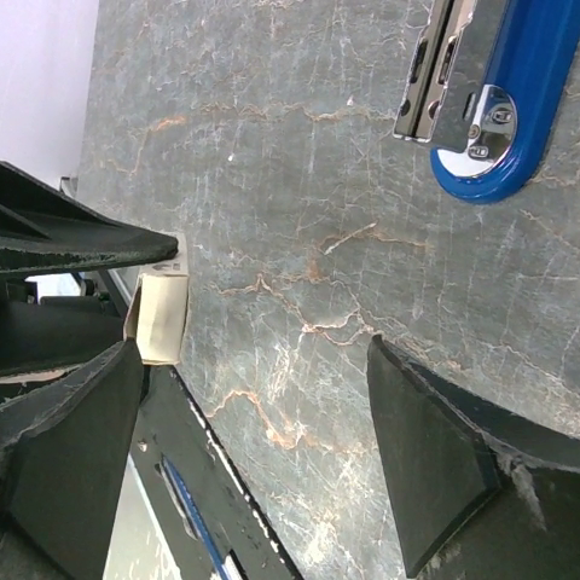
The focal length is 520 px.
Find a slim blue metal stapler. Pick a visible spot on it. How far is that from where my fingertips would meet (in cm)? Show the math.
Where the fingertips would meet: at (252, 350), depth ≈ 15.0 cm
Slim blue metal stapler: at (497, 45), depth ≈ 14.4 cm
Ahead = object depth - fingertip depth = 14.4 - 15.0 = -0.6 cm
Right of the fingertips ≈ 6.8 cm
Down from the fingertips ≈ -8.5 cm
Total distance = √(ahead² + right² + down²) = √((-0.6)² + 6.8² + (-8.5)²) = 10.9 cm
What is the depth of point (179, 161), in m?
0.379
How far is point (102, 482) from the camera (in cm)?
11.2
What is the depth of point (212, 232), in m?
0.334
